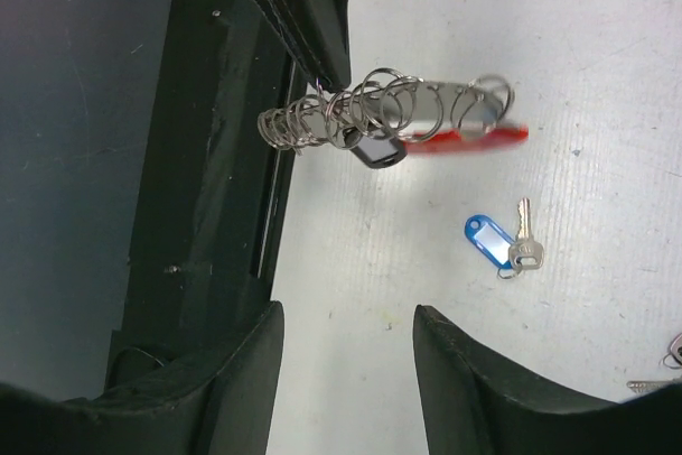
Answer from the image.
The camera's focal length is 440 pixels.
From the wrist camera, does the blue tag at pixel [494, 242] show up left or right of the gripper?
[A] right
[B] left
A
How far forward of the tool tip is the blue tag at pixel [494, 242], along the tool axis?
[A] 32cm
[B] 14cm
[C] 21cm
B
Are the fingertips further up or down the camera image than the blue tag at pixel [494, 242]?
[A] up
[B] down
B
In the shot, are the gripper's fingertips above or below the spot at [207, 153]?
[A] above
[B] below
B
